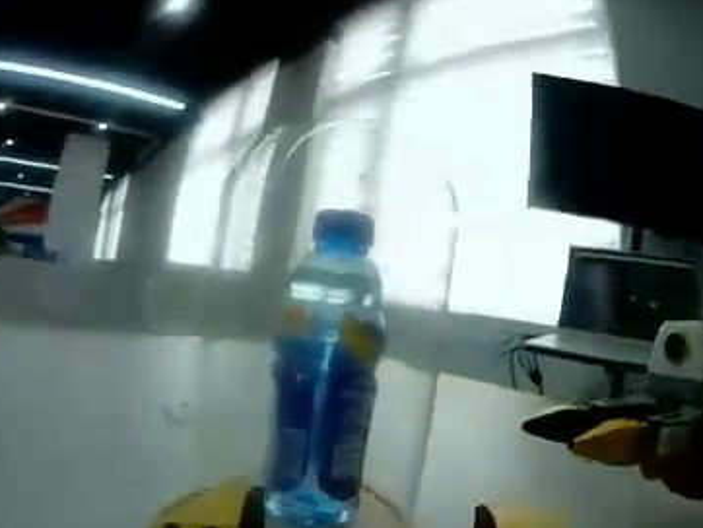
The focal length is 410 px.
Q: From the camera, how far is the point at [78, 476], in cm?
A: 27.3 cm
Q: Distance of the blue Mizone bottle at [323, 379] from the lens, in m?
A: 0.233 m
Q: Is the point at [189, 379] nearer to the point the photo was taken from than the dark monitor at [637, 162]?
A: yes
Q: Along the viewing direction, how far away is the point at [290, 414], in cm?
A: 23.6 cm
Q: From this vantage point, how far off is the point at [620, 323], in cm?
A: 88.3 cm
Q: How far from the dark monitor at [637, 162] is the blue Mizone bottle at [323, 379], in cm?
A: 99.9 cm
